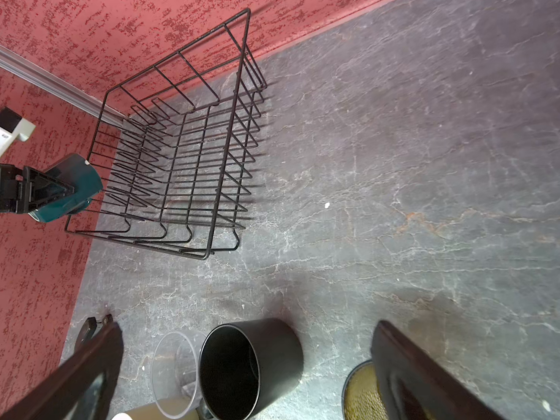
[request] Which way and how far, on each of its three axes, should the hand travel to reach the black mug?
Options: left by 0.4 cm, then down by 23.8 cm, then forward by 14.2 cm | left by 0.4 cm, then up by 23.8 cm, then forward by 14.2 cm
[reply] left by 0.4 cm, then down by 23.8 cm, then forward by 14.2 cm
